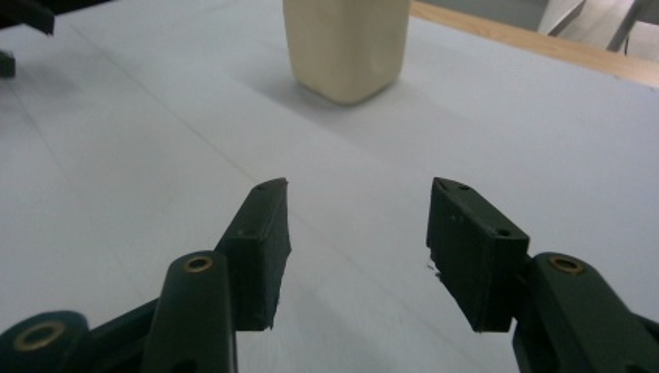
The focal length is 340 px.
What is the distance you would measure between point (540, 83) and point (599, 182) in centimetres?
12.1

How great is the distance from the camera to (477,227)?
78 millimetres

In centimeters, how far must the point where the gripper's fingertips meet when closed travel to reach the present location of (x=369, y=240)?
8.5

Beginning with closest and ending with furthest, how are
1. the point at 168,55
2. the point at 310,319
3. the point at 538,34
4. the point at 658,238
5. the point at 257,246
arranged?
the point at 257,246, the point at 310,319, the point at 658,238, the point at 168,55, the point at 538,34

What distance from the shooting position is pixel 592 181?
0.214 metres

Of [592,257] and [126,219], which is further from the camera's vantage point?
[126,219]

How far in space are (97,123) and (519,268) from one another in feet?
1.084

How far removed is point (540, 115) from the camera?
263 mm

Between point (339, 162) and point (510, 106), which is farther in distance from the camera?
point (510, 106)

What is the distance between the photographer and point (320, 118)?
0.901 feet

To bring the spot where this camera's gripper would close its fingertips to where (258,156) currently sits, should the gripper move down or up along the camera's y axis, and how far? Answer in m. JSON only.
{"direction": "up", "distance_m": 0.031}

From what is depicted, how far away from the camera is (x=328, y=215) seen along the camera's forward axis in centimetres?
20.7

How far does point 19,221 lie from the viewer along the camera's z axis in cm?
21.7

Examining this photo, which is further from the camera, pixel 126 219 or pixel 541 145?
pixel 541 145

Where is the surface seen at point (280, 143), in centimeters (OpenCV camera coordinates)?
(-3.6, -3.3, 25.6)

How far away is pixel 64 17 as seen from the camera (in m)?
0.455

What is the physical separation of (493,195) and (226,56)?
29.8 cm

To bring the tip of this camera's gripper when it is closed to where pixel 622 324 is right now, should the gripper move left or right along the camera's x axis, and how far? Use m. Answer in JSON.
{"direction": "right", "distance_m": 0.039}

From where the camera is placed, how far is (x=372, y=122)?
26.8cm

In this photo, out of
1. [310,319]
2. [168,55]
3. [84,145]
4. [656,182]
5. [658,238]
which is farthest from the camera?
[168,55]

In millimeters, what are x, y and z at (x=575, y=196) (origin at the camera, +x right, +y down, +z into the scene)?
(153, 6, 206)

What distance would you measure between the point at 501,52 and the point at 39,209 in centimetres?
41.2

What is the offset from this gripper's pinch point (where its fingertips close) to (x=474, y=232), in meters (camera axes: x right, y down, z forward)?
(0.025, 0.002, -0.033)

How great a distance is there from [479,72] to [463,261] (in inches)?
11.07

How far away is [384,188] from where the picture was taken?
0.718ft

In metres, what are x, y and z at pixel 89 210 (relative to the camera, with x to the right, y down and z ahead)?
(-0.157, 0.016, 0.220)
